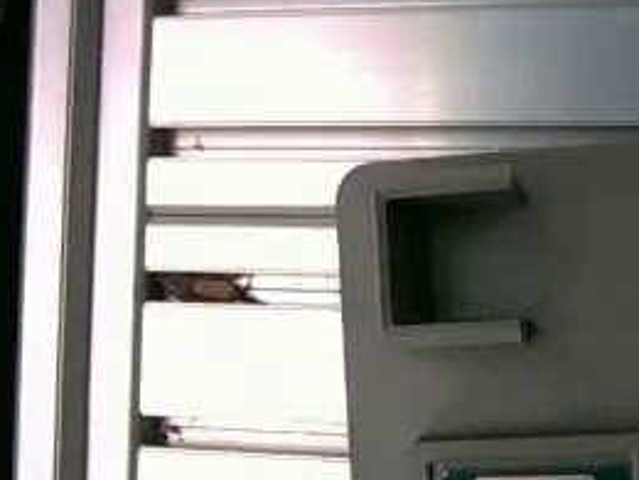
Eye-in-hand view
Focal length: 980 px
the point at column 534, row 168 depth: 24.4 cm
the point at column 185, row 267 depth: 27.2 cm
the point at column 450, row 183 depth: 21.2 cm
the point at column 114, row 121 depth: 27.8 cm
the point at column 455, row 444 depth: 23.5 cm
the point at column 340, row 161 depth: 26.3 cm
